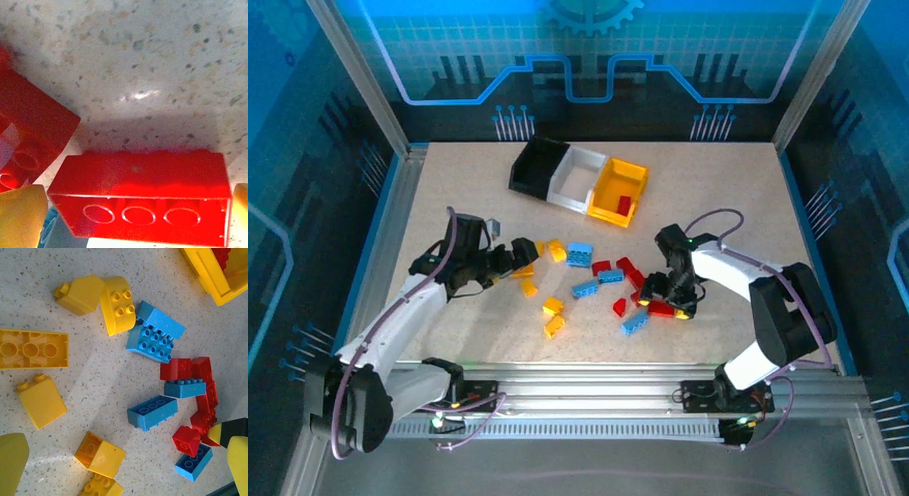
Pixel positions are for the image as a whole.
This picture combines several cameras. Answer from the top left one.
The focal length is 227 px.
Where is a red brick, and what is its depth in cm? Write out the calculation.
Location: (140, 198)
Edge pixels: (49, 186), (230, 200)
Apparent size = √((230 - 49)² + (200 - 186)²) = 182 px
Real size ≈ 6.4 cm
Depth = focal length × real size / apparent size = 227 × 6.4 / 182 = 8.0 cm
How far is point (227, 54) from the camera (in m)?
0.067
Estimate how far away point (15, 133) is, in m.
0.077
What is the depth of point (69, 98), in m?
0.086
